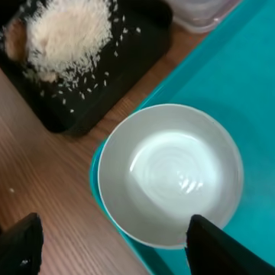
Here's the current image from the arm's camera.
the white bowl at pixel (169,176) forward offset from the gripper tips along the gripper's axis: 5.5 inches.
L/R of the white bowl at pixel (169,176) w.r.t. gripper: Right.
